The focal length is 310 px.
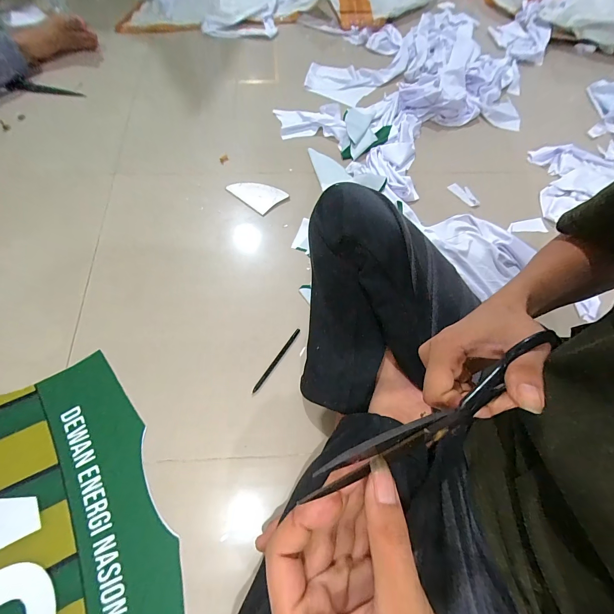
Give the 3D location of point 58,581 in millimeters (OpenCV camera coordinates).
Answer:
(-342, 377, 423)

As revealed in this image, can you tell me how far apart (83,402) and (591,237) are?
735mm

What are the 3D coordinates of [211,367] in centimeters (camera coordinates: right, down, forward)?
(-16.7, 10.6, 54.0)

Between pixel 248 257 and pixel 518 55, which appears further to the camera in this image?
pixel 518 55

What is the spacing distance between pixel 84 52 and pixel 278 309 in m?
0.89

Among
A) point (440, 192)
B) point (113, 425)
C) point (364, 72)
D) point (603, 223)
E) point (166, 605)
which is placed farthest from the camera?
point (364, 72)

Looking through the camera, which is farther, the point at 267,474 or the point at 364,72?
the point at 364,72

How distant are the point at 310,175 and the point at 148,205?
35.1 cm

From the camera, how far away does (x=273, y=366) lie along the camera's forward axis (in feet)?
1.79

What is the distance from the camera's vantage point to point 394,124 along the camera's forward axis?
2.345 ft

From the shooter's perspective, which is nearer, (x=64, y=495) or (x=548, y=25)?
(x=64, y=495)

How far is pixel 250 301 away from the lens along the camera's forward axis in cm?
58.0

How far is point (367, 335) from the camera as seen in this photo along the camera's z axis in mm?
462

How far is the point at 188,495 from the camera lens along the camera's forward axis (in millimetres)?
468

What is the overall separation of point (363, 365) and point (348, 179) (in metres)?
0.44

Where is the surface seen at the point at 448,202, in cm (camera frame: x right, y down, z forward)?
(32.6, -24.0, 70.7)

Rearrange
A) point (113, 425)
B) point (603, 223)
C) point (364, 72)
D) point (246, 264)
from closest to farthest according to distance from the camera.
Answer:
1. point (603, 223)
2. point (113, 425)
3. point (246, 264)
4. point (364, 72)

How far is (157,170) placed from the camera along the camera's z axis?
66.4 centimetres

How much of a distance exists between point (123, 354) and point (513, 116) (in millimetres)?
1054

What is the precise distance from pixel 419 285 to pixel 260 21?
3.377 ft

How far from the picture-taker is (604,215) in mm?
314

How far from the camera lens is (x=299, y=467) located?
48.8 centimetres

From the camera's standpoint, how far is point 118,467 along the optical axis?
1.570ft
